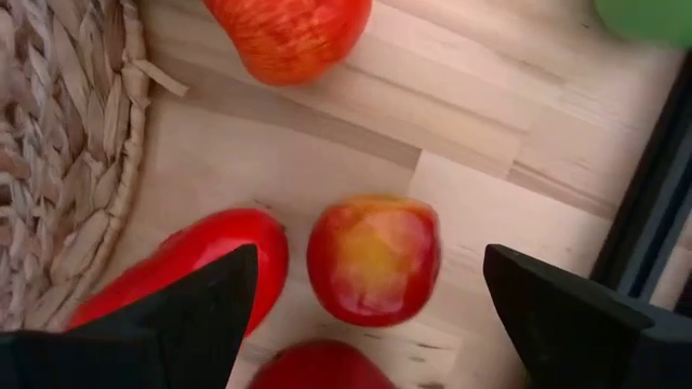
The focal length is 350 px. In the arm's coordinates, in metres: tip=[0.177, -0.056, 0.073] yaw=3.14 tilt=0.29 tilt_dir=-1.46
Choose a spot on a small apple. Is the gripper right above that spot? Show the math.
Small apple: pixel (375, 259)
Where the gripper would land: (372, 240)
Error right in the picture ≈ 0.001 m
Error up in the picture ≈ -0.007 m
Picture right, in the arm's axes = (cos(yaw), sin(yaw)) = (cos(3.14), sin(3.14)) = (-1.000, 0.002)
Picture up, in the arm's axes = (-sin(yaw), cos(yaw)) = (-0.002, -1.000)
Move = error right · picture right + error up · picture up = 0.001 · (-1.000, 0.002) + (-0.007) · (-0.002, -1.000) = (-0.001, 0.007) m
New position = tip + move = (0.177, -0.056) + (-0.001, 0.007) = (0.176, -0.049) m
Distance to move = √((-0.001)² + 0.007²) = 0.007 m
Lined up (within 0.02 m)? 0.007 < 0.02, so yes
